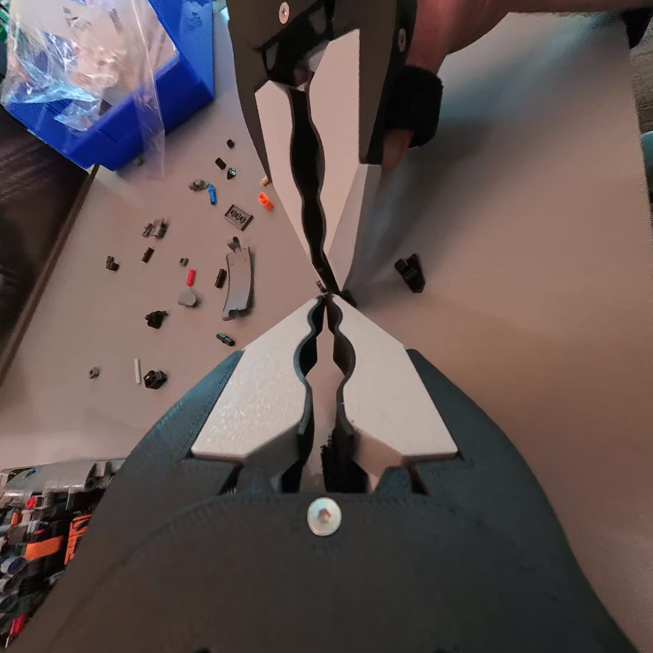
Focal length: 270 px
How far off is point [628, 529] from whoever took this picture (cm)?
It's 10.1 cm away.
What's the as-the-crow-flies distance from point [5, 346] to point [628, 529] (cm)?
About 60.2 cm apart.
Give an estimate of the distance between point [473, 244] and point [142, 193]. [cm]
Best guess: 37.4 cm.
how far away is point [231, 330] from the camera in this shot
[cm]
The depth is 21.0 cm.
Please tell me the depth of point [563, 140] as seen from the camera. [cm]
Roughly 15.1 cm from the viewpoint.
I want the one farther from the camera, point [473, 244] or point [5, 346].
Point [5, 346] is further away.
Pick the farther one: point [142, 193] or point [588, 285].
Point [142, 193] is further.
